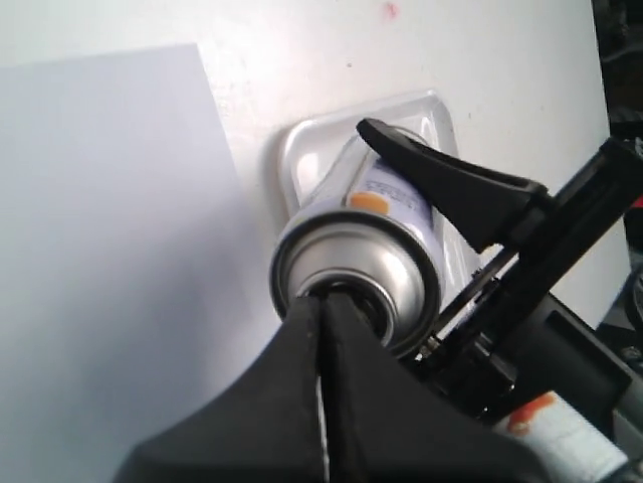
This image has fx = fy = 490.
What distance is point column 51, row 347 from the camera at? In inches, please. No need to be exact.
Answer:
That's 8 in.
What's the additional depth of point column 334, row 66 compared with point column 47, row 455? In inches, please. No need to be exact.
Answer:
Roughly 5 in.
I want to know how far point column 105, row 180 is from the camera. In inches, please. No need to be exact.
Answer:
Its depth is about 9 in.
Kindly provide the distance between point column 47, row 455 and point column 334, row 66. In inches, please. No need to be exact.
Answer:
roughly 10 in
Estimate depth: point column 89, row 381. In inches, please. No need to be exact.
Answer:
About 9 in.
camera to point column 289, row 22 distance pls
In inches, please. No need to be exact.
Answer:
Approximately 12 in.
